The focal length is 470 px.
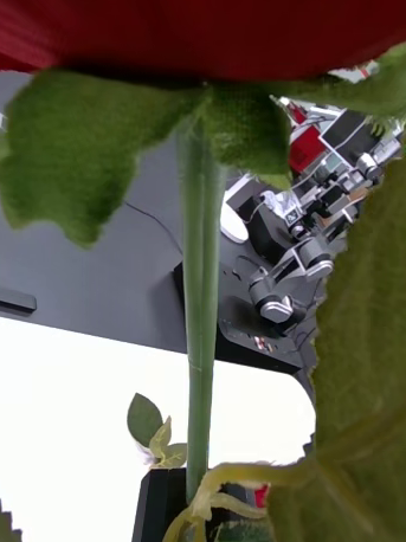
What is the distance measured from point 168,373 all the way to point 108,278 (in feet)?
4.838

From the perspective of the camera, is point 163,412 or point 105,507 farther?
point 163,412

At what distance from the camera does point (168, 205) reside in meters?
3.201

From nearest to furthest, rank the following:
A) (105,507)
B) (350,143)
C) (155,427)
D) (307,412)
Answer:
(105,507), (155,427), (307,412), (350,143)

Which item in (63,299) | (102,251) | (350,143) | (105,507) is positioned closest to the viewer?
(105,507)

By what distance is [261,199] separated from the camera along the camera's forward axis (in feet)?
14.050

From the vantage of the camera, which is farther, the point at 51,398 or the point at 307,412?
the point at 307,412

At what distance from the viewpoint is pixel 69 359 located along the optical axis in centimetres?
58.3

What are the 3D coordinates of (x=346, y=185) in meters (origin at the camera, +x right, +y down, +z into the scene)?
(0.756, -0.456, 2.438)

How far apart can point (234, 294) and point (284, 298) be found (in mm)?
274

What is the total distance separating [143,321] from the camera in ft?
6.969

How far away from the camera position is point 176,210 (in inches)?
127.76

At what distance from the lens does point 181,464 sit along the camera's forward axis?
1.936 feet

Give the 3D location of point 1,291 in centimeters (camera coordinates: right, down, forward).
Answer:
(-67.8, 6.9, 156.0)

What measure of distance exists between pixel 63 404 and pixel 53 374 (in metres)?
0.038

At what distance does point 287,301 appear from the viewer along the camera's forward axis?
2.561 meters

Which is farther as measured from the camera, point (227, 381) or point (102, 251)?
point (102, 251)

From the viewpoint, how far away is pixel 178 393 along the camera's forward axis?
69.6 centimetres

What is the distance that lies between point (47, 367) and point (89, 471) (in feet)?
0.418

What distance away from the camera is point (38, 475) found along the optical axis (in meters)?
0.459

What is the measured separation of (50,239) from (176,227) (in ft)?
3.840

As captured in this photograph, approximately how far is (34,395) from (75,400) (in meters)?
0.052

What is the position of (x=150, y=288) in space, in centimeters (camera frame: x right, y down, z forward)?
(-26.1, 8.4, 234.3)
